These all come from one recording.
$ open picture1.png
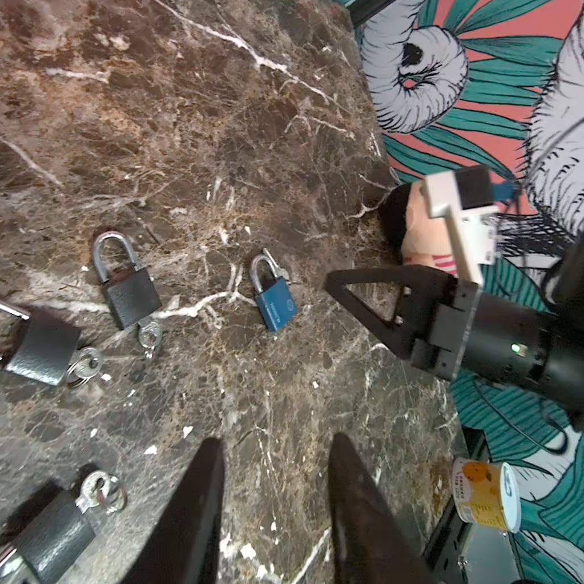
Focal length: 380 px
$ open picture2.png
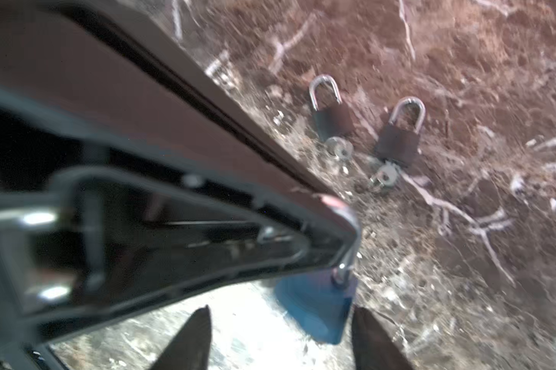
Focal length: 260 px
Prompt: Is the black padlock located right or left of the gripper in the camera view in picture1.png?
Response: Left.

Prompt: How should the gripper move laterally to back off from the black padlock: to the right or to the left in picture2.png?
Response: Left.

